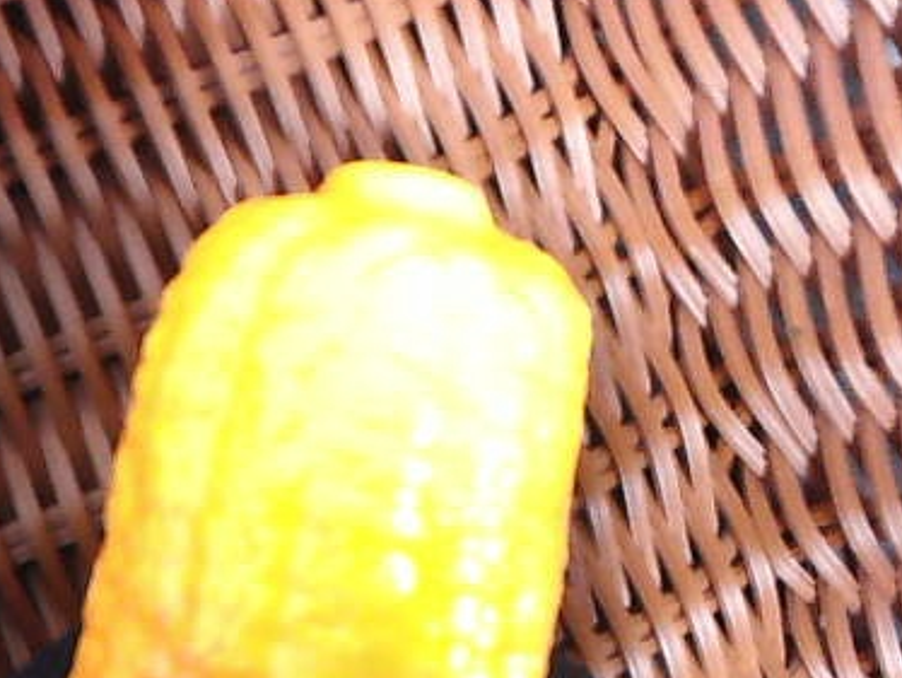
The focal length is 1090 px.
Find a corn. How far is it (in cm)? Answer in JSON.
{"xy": [326, 611], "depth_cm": 8.6}
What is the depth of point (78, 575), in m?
0.13
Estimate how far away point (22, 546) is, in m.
0.13
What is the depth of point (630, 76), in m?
0.14
